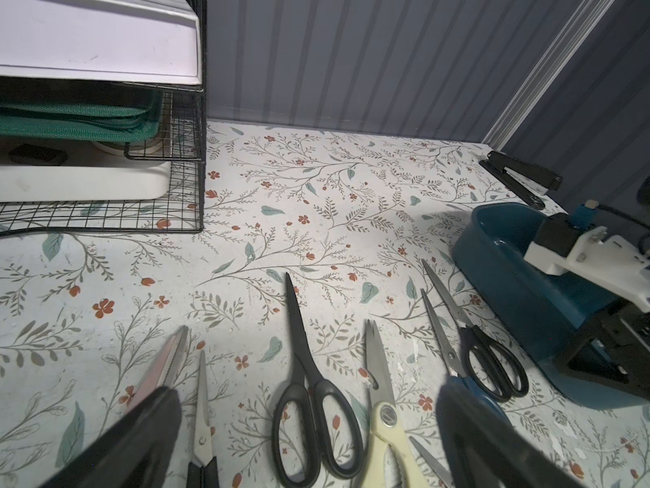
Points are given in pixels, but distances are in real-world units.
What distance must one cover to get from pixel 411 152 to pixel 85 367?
1.993ft

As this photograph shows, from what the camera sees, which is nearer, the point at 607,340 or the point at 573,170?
the point at 607,340

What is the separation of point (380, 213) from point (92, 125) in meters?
0.36

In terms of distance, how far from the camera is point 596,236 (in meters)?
0.25

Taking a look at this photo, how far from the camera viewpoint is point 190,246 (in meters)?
0.29

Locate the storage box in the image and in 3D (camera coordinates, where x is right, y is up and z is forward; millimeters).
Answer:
(515,291), at (216, -51, 329)

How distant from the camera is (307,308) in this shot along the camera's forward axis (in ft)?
0.94

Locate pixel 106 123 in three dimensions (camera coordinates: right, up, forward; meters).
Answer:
(-0.184, 0.095, 0.215)

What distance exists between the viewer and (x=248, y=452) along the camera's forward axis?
0.20 meters

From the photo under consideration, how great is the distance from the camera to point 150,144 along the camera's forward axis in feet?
0.82

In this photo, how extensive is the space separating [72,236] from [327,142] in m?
0.41

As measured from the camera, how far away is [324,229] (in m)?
0.37

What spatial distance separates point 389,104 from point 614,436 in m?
0.59

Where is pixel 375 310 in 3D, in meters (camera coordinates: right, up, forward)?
(0.055, -0.069, 0.310)

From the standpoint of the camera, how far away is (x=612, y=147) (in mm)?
603

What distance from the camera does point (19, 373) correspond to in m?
0.18

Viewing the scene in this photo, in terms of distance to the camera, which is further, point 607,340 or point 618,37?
point 618,37

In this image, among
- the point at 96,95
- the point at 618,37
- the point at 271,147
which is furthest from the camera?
the point at 618,37
